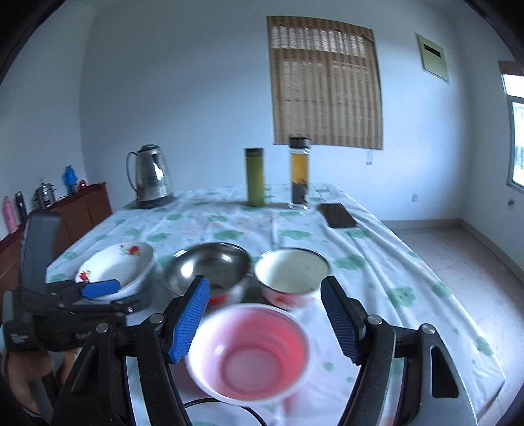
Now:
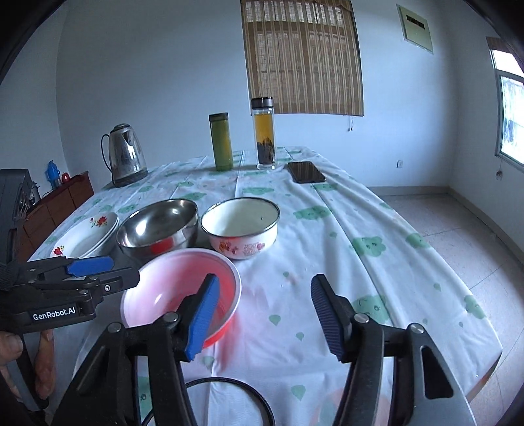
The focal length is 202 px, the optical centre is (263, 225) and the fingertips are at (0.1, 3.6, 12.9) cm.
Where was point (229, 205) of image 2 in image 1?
[280, 255]
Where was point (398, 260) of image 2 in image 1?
[425, 307]
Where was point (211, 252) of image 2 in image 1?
[275, 309]
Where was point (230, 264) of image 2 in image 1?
[297, 322]
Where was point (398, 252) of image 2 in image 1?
[425, 300]
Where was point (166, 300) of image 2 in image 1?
[226, 351]
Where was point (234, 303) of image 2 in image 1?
[307, 363]
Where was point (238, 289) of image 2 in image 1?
[308, 350]
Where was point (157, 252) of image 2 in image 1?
[214, 303]
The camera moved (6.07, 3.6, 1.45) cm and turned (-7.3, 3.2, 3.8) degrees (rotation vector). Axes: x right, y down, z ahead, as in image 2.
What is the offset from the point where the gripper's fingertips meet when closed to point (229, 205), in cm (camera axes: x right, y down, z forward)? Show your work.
Match in image 1: (280, 255)
Lens distortion: small
Without the rotation = (280, 255) rotated by (7.3, -3.2, -3.8) degrees = (270, 228)
Parallax in x = 270 - 229 = 41 px
Pixels from centre = 270 - 263 = 7 px
Depth = (focal length * move right - pixels from centre * move ahead) / parallax = (202 * 6.07 - 7 * 1.45) / 41 = (1226.14 - 10.15) / 41 = 1215.99 / 41 = 29.7 cm
Right of the camera = (x - centre x) * depth / focal length = (229 - 263) * 29.7 / 202 = -5.0 cm
Down from the camera = (y - centre y) * depth / focal length = (205 - 225) * 29.7 / 202 = -2.9 cm
Offset = (right, down, depth) - fingertips = (-5.0, -2.9, 29.7) - (0.1, 3.6, 12.9) = (-5.1, -6.5, 16.8) cm
Between the fingers? no
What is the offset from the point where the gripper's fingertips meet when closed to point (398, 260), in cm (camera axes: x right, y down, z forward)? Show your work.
Match in image 1: (425, 307)
Lens distortion: too large to triangulate
Depth by eye ~ 23.1 cm
Right of the camera ~ 18.7 cm
Down from the camera ~ 4.8 cm
Offset = (right, down, depth) - fingertips = (18.7, 4.8, 23.1) - (0.1, 3.6, 12.9) = (18.6, 1.2, 10.2) cm
Between the fingers? no
